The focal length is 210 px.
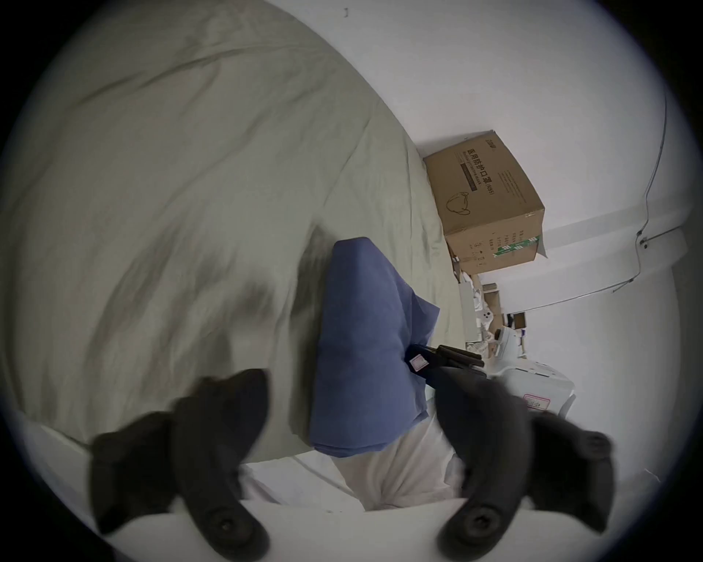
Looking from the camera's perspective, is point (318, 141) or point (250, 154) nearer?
point (250, 154)

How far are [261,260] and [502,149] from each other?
4.149 feet

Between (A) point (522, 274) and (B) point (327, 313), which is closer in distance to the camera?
(B) point (327, 313)

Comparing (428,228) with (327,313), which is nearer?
(327,313)

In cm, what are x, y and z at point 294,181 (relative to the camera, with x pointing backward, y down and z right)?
(-19.3, -10.3, -5.9)

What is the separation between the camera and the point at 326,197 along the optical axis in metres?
0.231

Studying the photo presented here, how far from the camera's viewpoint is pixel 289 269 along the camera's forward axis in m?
0.172

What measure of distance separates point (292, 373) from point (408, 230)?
14.82 inches

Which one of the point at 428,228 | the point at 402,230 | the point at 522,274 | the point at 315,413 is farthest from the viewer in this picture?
the point at 522,274

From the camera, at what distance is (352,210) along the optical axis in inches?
10.61

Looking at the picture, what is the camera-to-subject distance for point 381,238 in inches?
12.56

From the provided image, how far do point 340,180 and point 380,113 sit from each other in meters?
0.578

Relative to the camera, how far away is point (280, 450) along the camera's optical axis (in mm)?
124

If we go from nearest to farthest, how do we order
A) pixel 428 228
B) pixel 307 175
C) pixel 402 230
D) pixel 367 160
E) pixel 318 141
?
pixel 307 175 < pixel 318 141 < pixel 367 160 < pixel 402 230 < pixel 428 228

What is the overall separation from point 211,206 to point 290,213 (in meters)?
0.076

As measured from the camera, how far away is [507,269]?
2.365 meters

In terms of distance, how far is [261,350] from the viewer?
138 mm

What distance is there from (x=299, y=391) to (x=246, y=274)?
103mm

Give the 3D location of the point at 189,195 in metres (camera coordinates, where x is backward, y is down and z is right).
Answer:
(-0.108, -0.060, -0.113)

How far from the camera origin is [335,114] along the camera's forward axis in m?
0.302

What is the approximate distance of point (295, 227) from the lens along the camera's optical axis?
185 millimetres

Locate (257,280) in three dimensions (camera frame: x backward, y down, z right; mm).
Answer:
(-146, -1, -71)

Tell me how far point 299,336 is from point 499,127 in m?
1.417
